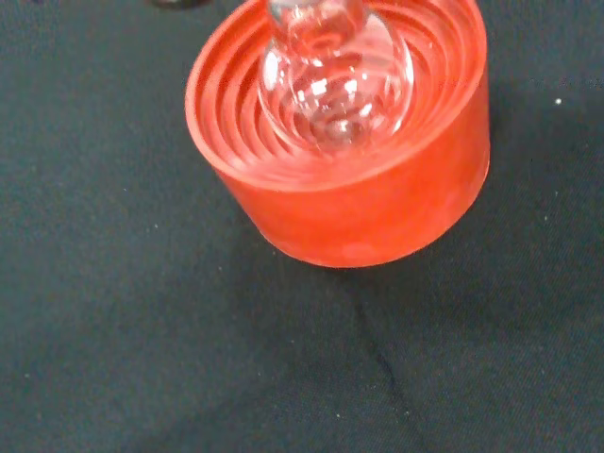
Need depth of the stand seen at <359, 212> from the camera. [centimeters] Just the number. 16.5
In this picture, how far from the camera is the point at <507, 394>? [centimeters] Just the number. 16.5
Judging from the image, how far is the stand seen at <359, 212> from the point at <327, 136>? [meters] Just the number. 0.028
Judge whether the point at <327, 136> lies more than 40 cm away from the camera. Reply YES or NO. NO
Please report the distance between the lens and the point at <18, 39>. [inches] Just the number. 12.3
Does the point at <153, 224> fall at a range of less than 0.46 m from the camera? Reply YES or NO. YES
